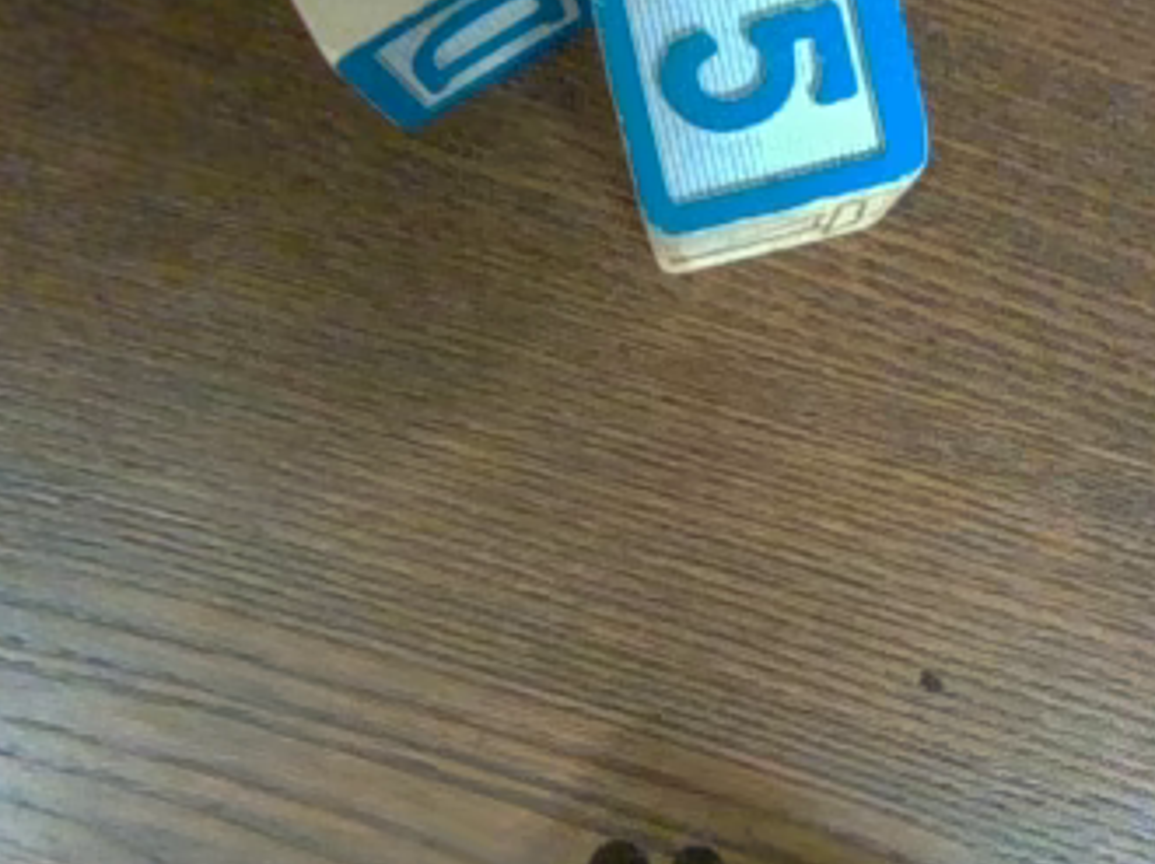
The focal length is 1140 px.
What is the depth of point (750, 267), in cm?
14.9
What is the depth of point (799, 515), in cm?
15.1
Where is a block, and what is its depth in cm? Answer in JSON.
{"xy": [743, 5], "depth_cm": 11.7}
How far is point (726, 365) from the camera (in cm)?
15.0
